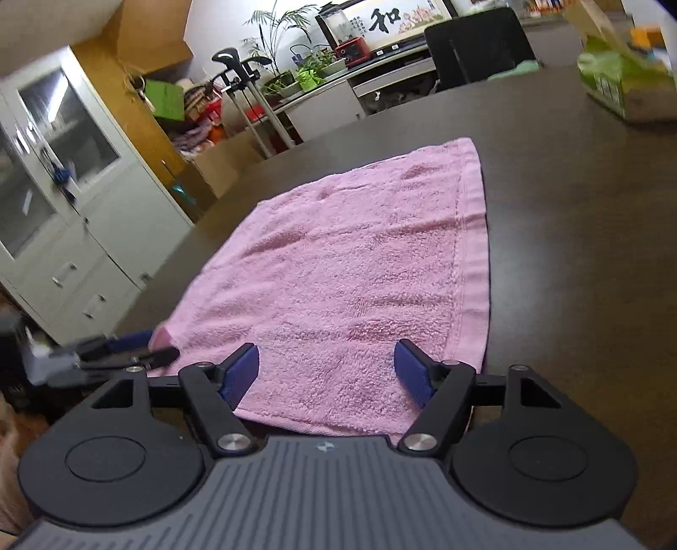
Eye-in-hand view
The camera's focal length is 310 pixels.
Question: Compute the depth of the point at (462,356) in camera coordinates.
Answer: 14.2 cm

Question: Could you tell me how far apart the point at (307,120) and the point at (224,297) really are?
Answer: 158.3 cm

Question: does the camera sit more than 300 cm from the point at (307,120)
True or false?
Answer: false

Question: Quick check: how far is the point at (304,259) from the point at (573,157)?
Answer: 27.0 cm

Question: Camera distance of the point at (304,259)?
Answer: 28.2 cm

